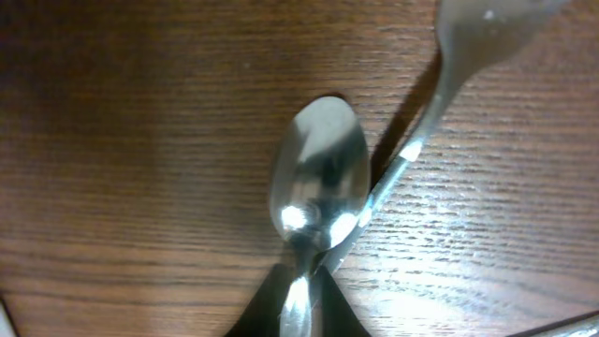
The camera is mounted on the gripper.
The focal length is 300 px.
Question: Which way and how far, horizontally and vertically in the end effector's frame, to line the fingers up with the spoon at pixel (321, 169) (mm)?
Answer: It's 7 mm to the right and 35 mm up.

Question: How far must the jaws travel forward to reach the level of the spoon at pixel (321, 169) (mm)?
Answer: 7 mm along the approach axis.

